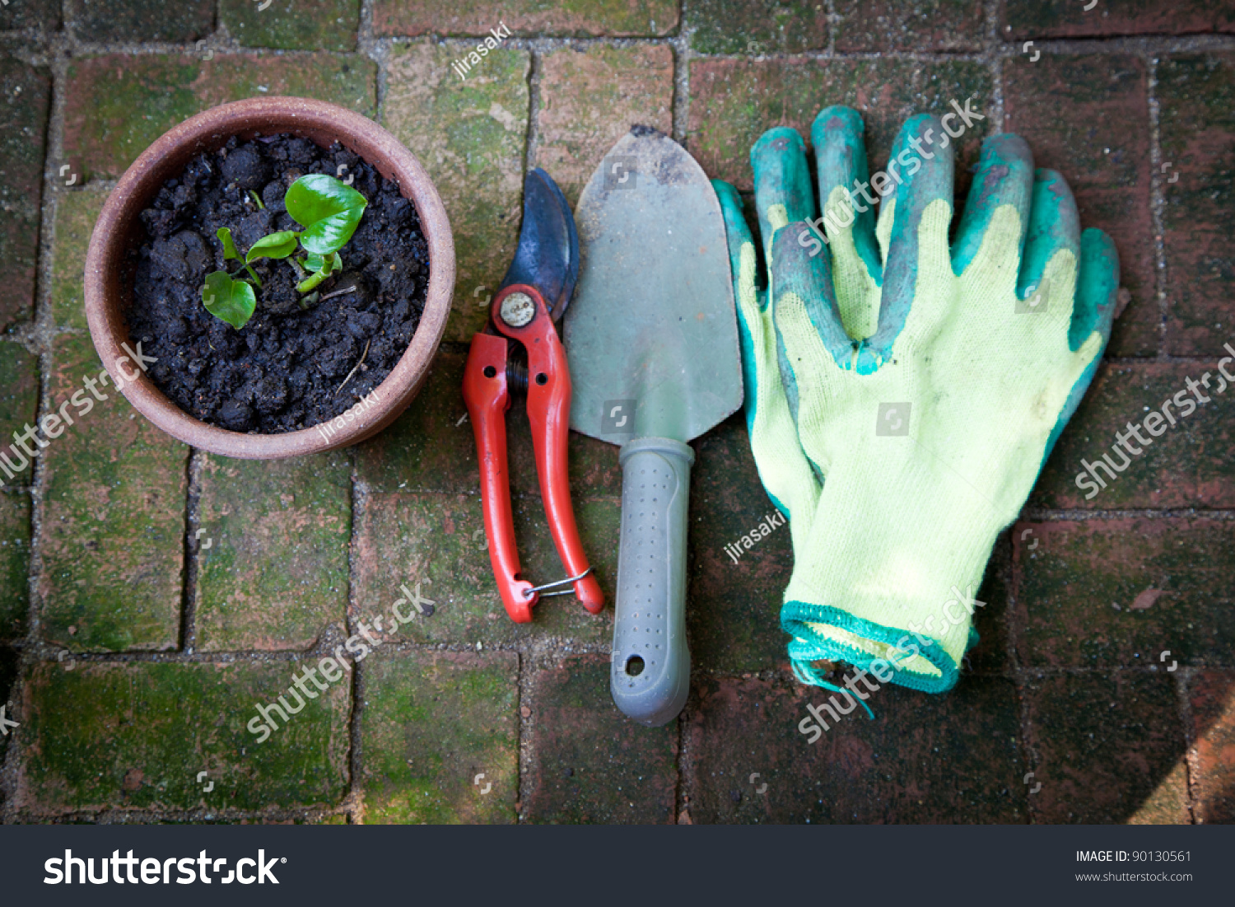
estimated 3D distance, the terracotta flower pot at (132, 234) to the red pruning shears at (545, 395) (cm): 18.2
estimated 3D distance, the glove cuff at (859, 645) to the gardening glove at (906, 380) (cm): 12.1
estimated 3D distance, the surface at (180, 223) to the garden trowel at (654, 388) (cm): 21.5
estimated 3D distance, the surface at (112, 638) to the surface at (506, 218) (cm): 27.4
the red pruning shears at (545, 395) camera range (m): 0.462
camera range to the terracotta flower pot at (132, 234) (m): 0.413
